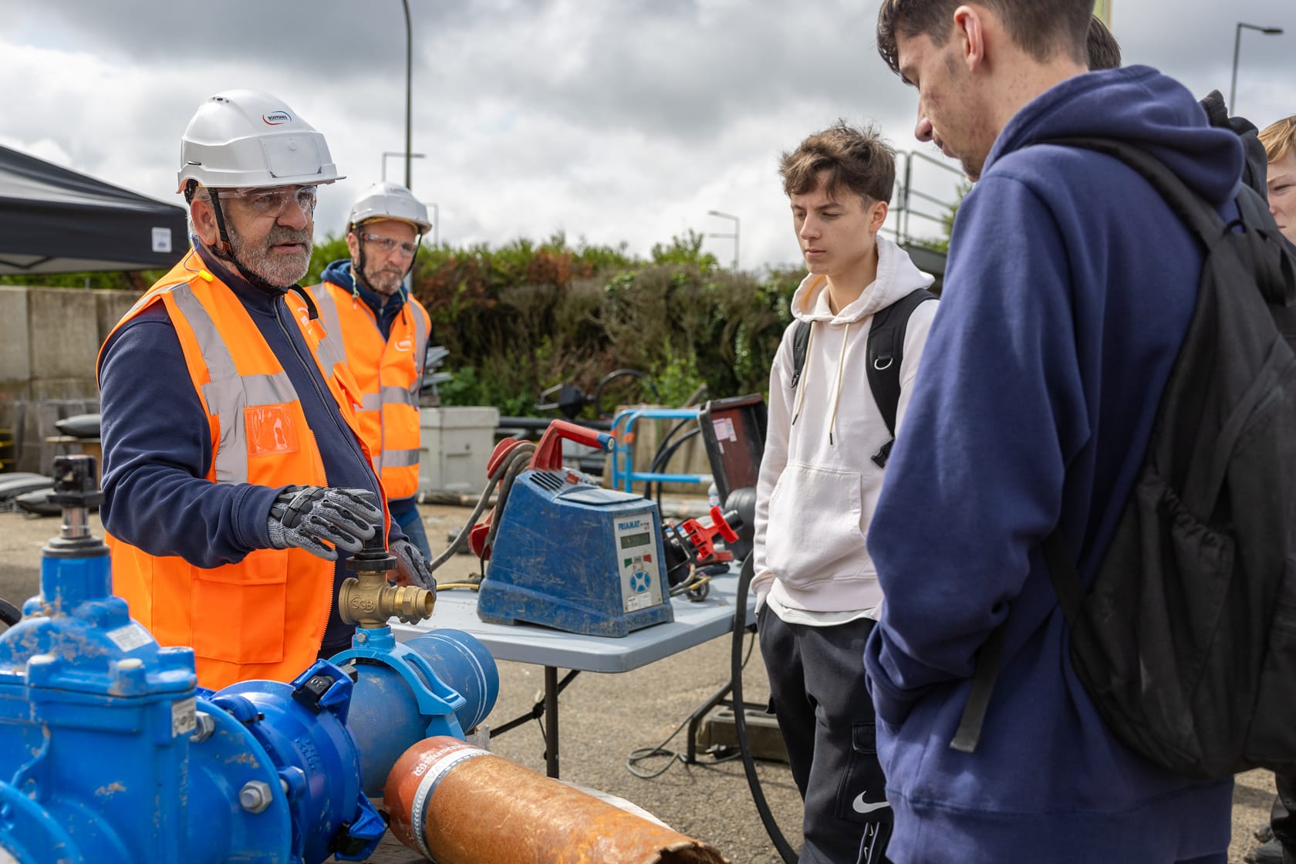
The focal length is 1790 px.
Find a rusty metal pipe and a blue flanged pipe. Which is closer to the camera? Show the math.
Rusty metal pipe: pixel (569, 862), depth ≈ 225.8 cm
Blue flanged pipe: pixel (413, 693), depth ≈ 260.0 cm
Comparison: 225.8 < 260.0
Closer: rusty metal pipe
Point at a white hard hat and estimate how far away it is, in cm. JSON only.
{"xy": [251, 143], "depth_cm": 288.2}
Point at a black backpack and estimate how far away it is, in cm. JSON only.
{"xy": [876, 358], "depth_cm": 317.8}
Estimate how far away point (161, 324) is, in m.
2.860
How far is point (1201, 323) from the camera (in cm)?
204.2
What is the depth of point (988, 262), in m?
2.074
